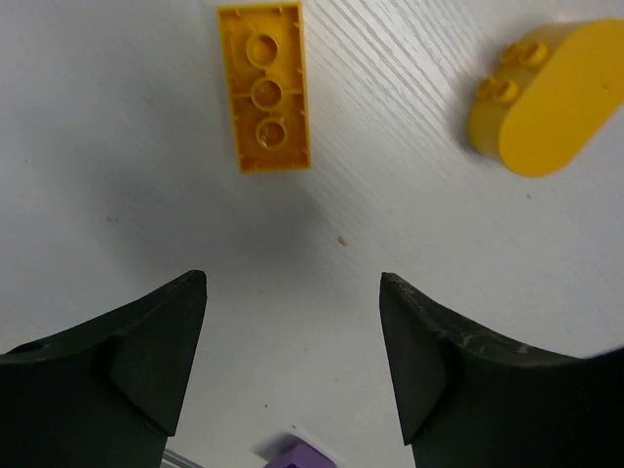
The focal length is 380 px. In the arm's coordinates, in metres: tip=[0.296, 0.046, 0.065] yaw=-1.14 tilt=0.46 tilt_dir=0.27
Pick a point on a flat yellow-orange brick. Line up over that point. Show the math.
Flat yellow-orange brick: at (265, 88)
Where the gripper would land: (286, 224)
Gap right in the picture ~ -0.008 m
Gap up in the picture ~ 0.067 m
Picture right, in the arm's axes = (cos(yaw), sin(yaw)) = (cos(-1.14), sin(-1.14)) = (0.418, -0.909)
Picture up, in the arm's axes = (-sin(yaw), cos(yaw)) = (0.909, 0.418)
Move = gap right * picture right + gap up * picture up = -0.008 * (0.418, -0.909) + 0.067 * (0.909, 0.418) = (0.058, 0.035) m
New position = tip + move = (0.296, 0.046) + (0.058, 0.035) = (0.354, 0.081) m
Length of the move = sqrt(0.058**2 + 0.035**2) = 0.068 m
Lined up to begin with (within 0.02 m)? 0.068 >= 0.02, so no
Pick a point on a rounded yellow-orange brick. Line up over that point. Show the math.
Rounded yellow-orange brick: at (541, 93)
Where the gripper would land: (286, 224)
Gap right in the picture ~ 0.100 m
Gap up in the picture ~ 0.066 m
Picture right, in the arm's axes = (cos(yaw), sin(yaw)) = (cos(-1.14), sin(-1.14)) = (0.418, -0.909)
Picture up, in the arm's axes = (-sin(yaw), cos(yaw)) = (0.909, 0.418)
Move = gap right * picture right + gap up * picture up = 0.100 * (0.418, -0.909) + 0.066 * (0.909, 0.418) = (0.102, -0.063) m
New position = tip + move = (0.296, 0.046) + (0.102, -0.063) = (0.398, -0.017) m
Length of the move = sqrt(0.102**2 + (-0.063)**2) = 0.120 m
Lined up to begin with (within 0.02 m)? 0.120 >= 0.02, so no
